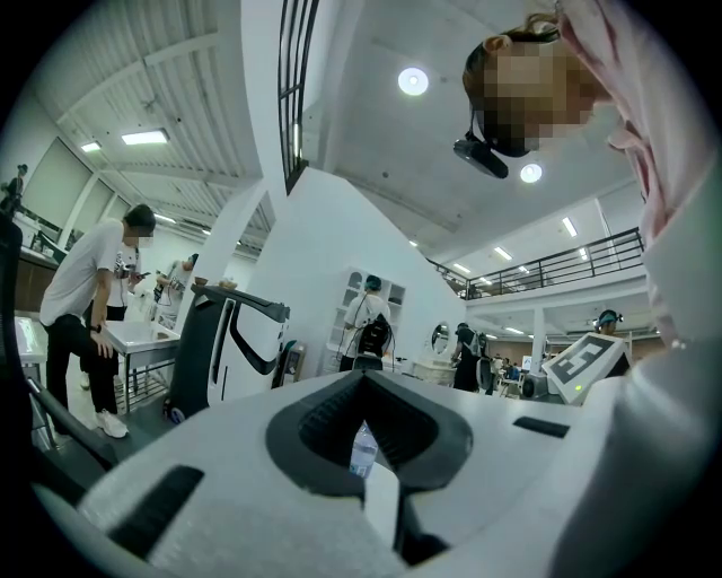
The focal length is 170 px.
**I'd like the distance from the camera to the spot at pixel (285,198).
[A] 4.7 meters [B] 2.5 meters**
B

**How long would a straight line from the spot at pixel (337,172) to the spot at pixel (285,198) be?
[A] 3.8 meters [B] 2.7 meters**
A

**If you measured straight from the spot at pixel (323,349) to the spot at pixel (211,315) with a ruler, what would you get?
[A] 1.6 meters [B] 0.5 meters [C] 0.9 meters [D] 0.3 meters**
A

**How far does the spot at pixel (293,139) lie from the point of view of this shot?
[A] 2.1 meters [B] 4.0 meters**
A

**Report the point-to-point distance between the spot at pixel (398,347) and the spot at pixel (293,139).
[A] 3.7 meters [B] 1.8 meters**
A

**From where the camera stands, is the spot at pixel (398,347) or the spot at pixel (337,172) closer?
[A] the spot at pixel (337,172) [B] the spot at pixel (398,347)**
B

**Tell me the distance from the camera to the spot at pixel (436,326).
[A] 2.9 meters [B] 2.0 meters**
A

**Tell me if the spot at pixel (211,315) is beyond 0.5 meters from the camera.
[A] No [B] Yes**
B

